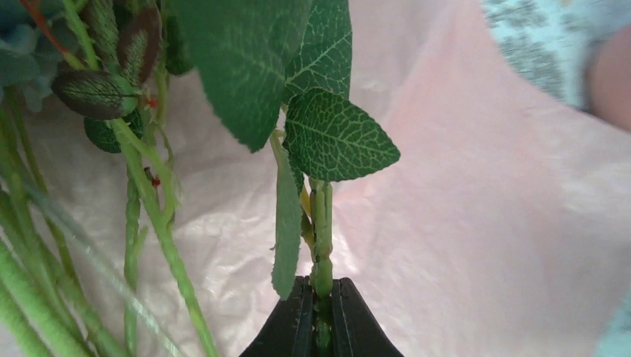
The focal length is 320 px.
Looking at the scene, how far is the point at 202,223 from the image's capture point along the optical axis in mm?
164

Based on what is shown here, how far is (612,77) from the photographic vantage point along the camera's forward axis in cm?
24.8

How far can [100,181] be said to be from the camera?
0.15m

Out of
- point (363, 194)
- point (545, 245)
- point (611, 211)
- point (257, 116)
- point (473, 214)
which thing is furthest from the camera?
point (611, 211)

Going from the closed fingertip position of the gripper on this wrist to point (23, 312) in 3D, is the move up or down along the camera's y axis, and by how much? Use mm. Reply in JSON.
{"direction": "down", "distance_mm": 18}

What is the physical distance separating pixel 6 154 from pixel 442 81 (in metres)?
0.24

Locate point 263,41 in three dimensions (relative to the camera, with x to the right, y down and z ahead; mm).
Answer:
(-10, -25, 58)

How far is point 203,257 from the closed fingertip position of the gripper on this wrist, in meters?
0.09

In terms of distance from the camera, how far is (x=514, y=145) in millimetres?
241

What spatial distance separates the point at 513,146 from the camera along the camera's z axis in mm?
241

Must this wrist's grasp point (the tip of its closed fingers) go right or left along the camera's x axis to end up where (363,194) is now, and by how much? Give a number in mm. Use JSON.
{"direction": "right", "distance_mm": 27}

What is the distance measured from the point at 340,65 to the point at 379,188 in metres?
0.13

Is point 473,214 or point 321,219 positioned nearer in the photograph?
point 321,219

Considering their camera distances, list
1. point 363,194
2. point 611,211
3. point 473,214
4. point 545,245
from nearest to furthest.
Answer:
point 363,194
point 473,214
point 545,245
point 611,211

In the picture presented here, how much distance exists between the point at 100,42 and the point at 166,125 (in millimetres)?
72

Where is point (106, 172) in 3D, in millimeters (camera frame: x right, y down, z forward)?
(-100, -2, 152)

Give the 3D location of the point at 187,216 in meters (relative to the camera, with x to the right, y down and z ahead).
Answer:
(-0.065, 0.020, 0.162)

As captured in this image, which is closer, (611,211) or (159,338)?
(159,338)

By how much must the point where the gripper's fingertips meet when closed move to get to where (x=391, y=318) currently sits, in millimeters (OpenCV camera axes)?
(45, 54, 105)

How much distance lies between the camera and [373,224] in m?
0.20

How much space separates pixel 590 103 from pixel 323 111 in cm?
29.8

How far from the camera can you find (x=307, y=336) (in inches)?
2.55

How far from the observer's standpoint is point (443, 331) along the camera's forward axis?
0.699 feet

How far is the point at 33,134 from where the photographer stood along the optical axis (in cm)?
14.1

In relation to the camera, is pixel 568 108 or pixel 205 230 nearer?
pixel 205 230

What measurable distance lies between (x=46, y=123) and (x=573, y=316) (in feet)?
1.22
